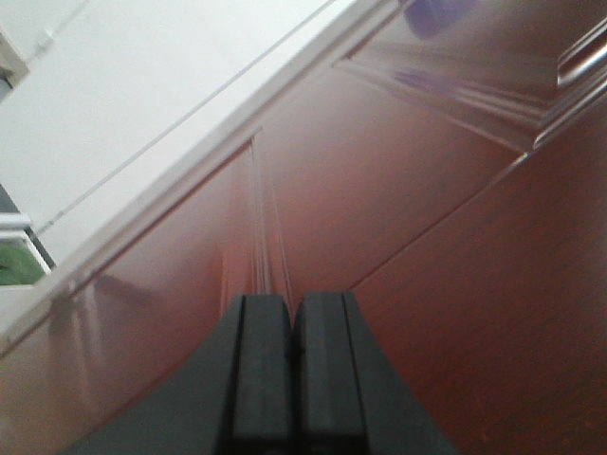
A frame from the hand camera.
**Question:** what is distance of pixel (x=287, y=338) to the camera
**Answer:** 3.7 inches

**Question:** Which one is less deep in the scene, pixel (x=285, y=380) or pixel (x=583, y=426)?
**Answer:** Pixel (x=285, y=380)

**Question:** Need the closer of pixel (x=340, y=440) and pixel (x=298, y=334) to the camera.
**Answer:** Pixel (x=340, y=440)

